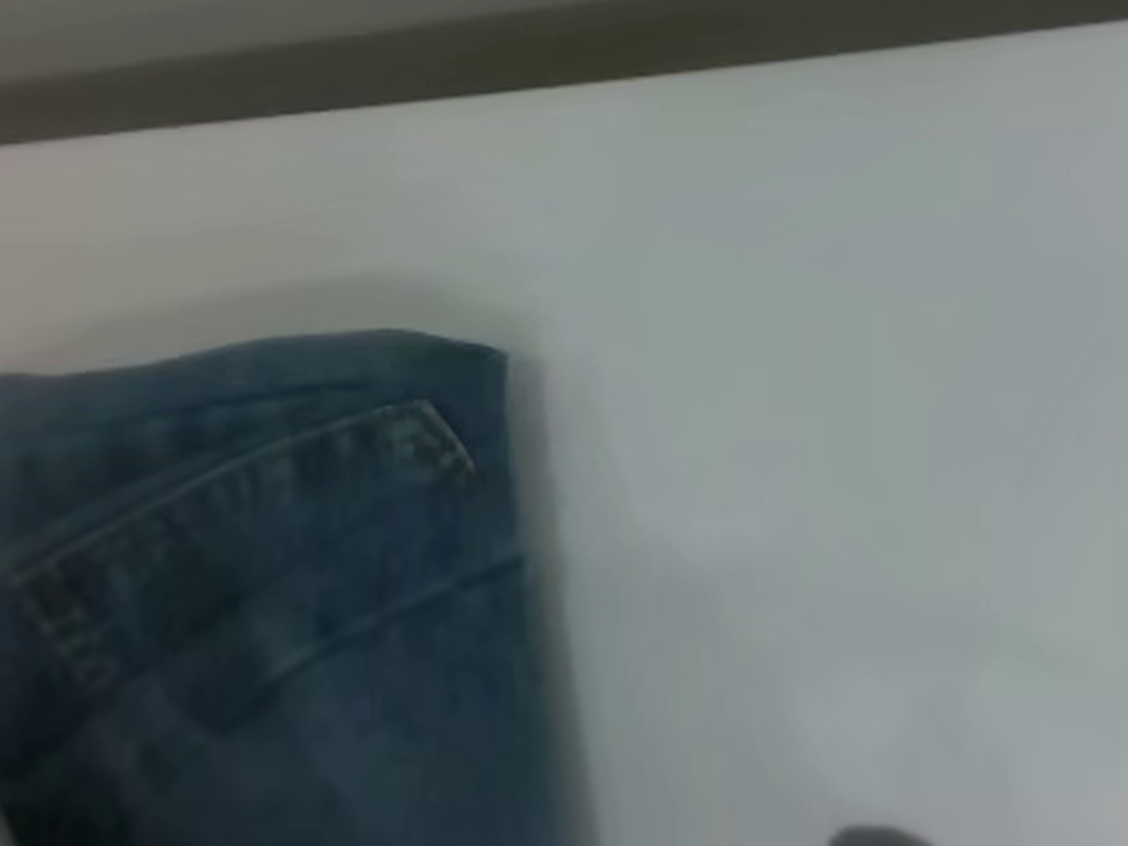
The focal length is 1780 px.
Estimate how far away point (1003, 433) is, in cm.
43.1
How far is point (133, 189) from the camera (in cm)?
55.7
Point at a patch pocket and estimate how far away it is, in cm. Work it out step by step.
Pixel: (177, 559)
Endpoints: (49, 637), (429, 404)
Span in pixels = √((429 − 49)² + (637 − 404)²) = 446 px
Real span ≈ 12.6 cm
Depth = focal length × real span ÷ span in pixels = 1780 × 12.6 ÷ 446 = 50.3 cm
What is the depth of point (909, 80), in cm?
45.8
